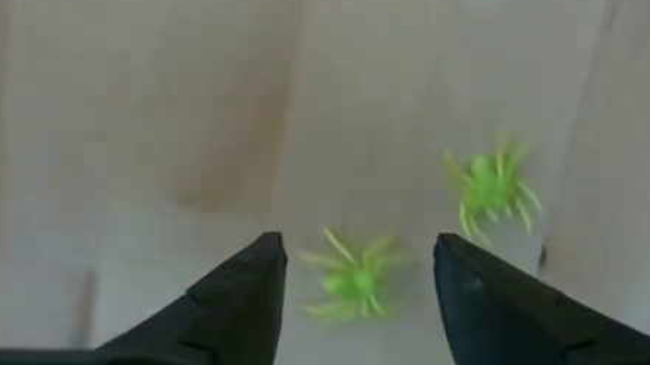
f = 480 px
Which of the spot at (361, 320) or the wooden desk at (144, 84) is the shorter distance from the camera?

the wooden desk at (144, 84)

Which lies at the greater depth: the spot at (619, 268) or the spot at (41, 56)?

the spot at (619, 268)

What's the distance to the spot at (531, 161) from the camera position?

15.6 centimeters

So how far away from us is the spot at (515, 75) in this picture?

15.0 centimeters

